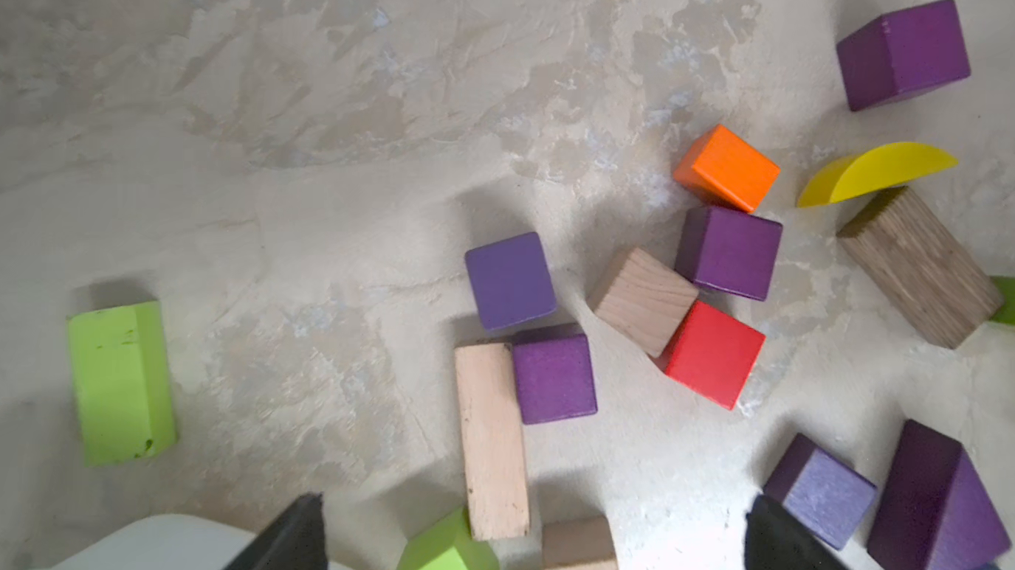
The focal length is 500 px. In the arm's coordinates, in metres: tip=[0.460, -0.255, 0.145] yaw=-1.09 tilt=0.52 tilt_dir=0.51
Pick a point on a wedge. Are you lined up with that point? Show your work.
Wedge: pixel (935, 506)
Going straight down, the gripper lands at: (541, 393)
Gap right in the picture ~ 0.149 m
Gap up in the picture ~ -0.041 m
Picture right, in the arm's axes = (cos(yaw), sin(yaw)) = (cos(-1.09), sin(-1.09)) = (0.462, -0.887)
Picture up, in the arm's axes = (-sin(yaw), cos(yaw)) = (0.887, 0.462)
Move = gap right * picture right + gap up * picture up = 0.149 * (0.462, -0.887) + (-0.041) * (0.887, 0.462) = (0.032, -0.151) m
Goal = tip + move = (0.460, -0.255) + (0.032, -0.151) = (0.492, -0.406) m
Length of the move = sqrt(0.032**2 + (-0.151)**2) = 0.154 m
Lined up (within 0.02 m)? 0.154 >= 0.02, so no
